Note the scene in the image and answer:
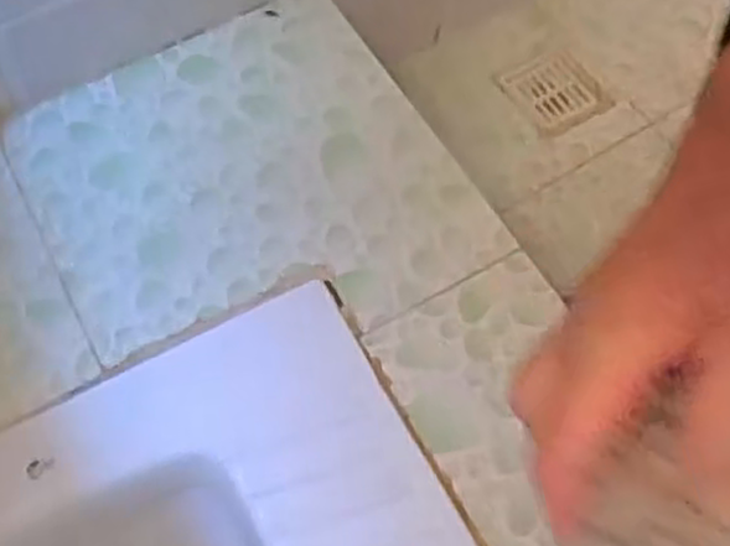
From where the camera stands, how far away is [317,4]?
0.727 m

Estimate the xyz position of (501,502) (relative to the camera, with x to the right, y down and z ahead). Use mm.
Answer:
(82, 136, 583)

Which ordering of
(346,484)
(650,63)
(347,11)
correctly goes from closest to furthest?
(346,484)
(347,11)
(650,63)

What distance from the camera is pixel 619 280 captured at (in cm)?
28.9

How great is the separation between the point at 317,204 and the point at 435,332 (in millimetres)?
123

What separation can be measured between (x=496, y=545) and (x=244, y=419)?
0.171m

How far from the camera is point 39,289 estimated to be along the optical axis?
61.6cm

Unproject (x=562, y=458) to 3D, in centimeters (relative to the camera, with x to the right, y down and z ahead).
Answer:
(5.8, 5.3, 28.2)

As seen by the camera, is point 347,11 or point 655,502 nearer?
point 655,502

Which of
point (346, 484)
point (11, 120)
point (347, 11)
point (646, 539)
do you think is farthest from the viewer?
point (347, 11)

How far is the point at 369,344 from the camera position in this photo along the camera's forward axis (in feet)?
2.037

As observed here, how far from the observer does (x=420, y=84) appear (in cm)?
92.9

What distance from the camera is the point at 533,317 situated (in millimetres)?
640

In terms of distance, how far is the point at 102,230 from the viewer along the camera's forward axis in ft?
2.079

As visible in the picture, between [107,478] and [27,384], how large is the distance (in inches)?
3.25

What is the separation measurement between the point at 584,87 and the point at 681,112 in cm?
10.1

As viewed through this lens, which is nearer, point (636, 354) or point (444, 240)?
point (636, 354)

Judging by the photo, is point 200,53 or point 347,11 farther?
point 347,11

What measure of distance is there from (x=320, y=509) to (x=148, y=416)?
12.2 cm

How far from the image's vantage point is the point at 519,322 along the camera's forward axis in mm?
638

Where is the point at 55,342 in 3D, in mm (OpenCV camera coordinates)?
(-206, 45, 603)

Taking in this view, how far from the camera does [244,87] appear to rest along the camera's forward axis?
0.680 meters

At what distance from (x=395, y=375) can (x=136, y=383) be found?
169mm
